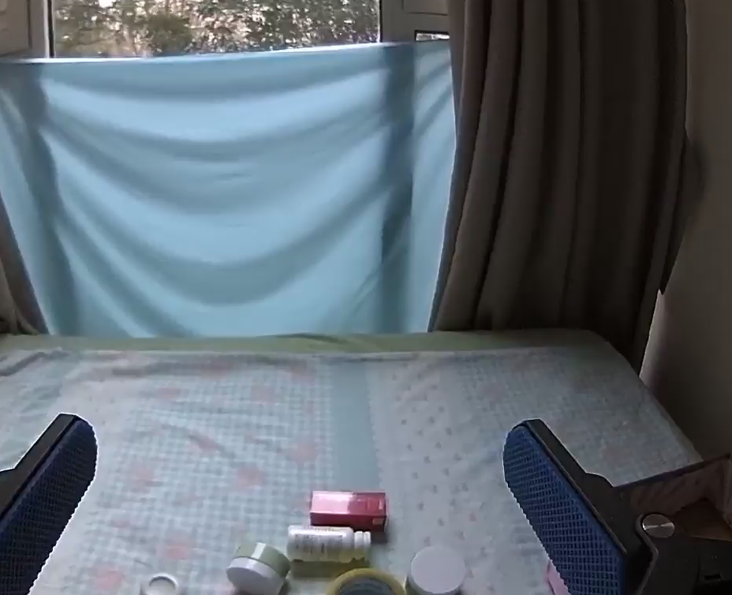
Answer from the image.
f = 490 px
[request] Distance of the surface at column 72, row 533 from the lens in mm?
[reply] Looks like 549 millimeters.
[request] How far does the camera sit from the surface at column 668, row 271 in mm?
[reply] 992 millimeters or so.
[request] Compared with the surface at column 279, row 198, is the surface at column 1, row 466 farther from the camera?
[reply] nope
[request] What distance is the surface at column 597, row 128 from the camera at in mm?
[reply] I'd estimate 921 millimeters.
[request] Is the surface at column 569, row 272 set back farther from the camera than the surface at column 113, row 510?
[reply] yep
[request] Not the pixel distance, the real one: how far is the surface at column 569, row 272 from the surface at column 72, row 533 in mm?
[reply] 1125 millimeters
